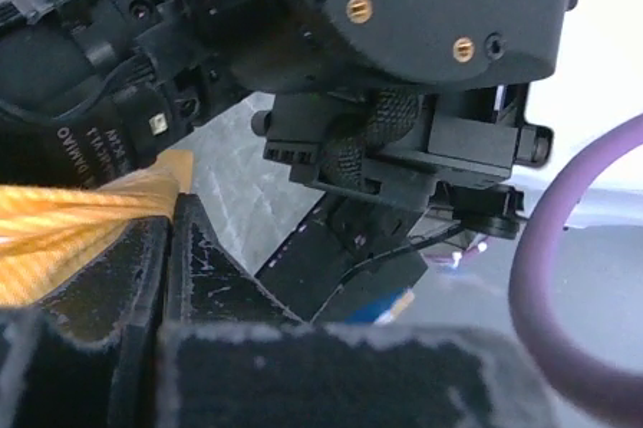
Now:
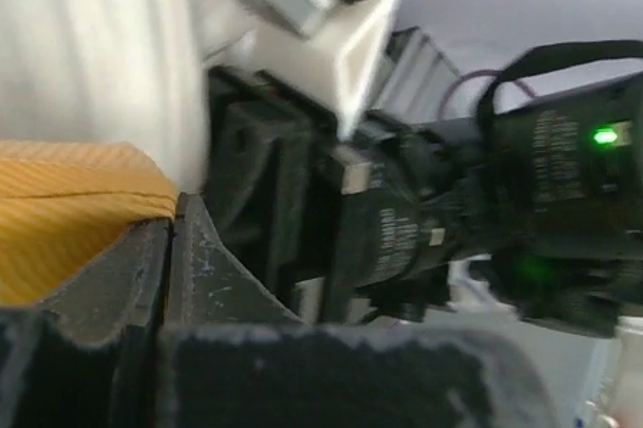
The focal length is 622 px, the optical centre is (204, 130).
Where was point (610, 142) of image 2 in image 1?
moved
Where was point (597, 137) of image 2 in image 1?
moved
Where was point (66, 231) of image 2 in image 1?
moved
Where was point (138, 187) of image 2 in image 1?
moved
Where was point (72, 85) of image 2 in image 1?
out of view
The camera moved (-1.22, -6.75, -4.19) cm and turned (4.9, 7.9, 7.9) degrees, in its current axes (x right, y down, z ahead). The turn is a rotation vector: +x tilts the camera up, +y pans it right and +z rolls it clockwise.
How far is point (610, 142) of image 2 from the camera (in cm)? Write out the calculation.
Match in image 1: it moved, so can't triangulate
Depth by eye ≈ 17.1 cm
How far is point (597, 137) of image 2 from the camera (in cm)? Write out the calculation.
Match in image 1: it moved, so can't triangulate
Depth by eye ≈ 17.5 cm
